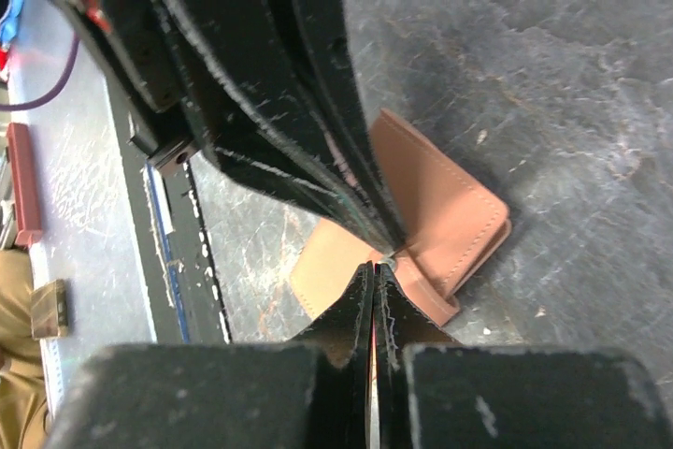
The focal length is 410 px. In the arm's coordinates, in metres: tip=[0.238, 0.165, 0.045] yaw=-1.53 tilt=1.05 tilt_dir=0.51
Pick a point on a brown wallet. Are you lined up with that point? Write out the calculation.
Brown wallet: at (455, 214)
Where the gripper would land, going straight down: (430, 263)
Error right in the picture ≈ 0.020 m
Error up in the picture ≈ 0.020 m
Picture right, in the arm's axes = (cos(yaw), sin(yaw)) = (cos(-1.53), sin(-1.53)) = (0.041, -0.999)
Picture up, in the arm's axes = (-sin(yaw), cos(yaw)) = (0.999, 0.041)
Move = error right * picture right + error up * picture up = 0.020 * (0.041, -0.999) + 0.020 * (0.999, 0.041) = (0.021, -0.019) m
Target = tip + move = (0.238, 0.165) + (0.021, -0.019) = (0.259, 0.146) m
Length of the move = sqrt(0.021^2 + (-0.019)^2) = 0.028 m
Lined up (within 0.02 m)? 0.028 >= 0.02, so no
